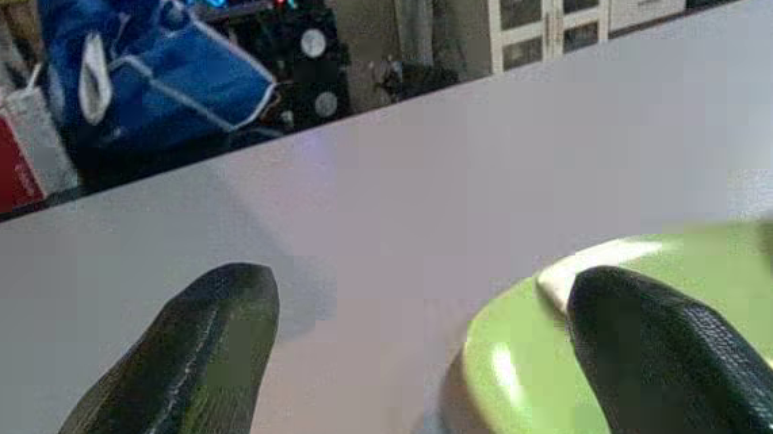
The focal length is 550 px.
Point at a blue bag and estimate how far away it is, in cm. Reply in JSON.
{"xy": [146, 81], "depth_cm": 68.5}
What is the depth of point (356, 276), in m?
0.355
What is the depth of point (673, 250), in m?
0.303
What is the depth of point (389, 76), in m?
0.906
